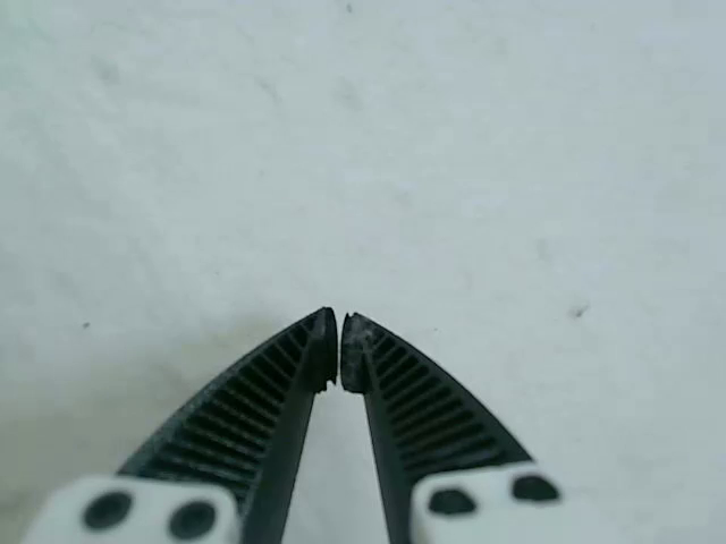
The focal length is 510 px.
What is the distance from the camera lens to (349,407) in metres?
0.154

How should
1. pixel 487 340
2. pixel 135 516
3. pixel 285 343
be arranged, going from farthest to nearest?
pixel 487 340, pixel 285 343, pixel 135 516

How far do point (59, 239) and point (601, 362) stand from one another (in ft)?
0.577

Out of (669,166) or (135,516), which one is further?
(669,166)

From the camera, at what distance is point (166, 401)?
14.3cm

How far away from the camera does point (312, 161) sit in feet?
0.515

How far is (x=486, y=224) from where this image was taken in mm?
171

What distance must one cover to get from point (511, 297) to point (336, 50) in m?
0.098

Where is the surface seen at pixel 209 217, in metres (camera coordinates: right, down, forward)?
(-0.042, -0.014, 0.148)

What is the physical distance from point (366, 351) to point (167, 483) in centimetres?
4.9

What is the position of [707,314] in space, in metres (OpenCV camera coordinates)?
(0.131, 0.019, 0.194)

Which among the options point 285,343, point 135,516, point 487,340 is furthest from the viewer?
point 487,340

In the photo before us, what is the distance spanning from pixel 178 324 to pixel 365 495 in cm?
7.5

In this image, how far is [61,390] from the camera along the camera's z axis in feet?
0.450

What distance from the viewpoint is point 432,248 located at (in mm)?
166

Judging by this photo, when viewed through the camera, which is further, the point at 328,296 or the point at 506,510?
the point at 328,296

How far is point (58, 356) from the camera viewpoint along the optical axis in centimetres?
13.7

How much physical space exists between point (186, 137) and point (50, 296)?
0.057 m

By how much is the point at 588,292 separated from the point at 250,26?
0.142 m

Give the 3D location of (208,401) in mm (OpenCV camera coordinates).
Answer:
(-29, 27, 100)

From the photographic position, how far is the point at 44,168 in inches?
5.54

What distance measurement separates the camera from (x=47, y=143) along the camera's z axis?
0.464 ft

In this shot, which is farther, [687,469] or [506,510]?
[687,469]
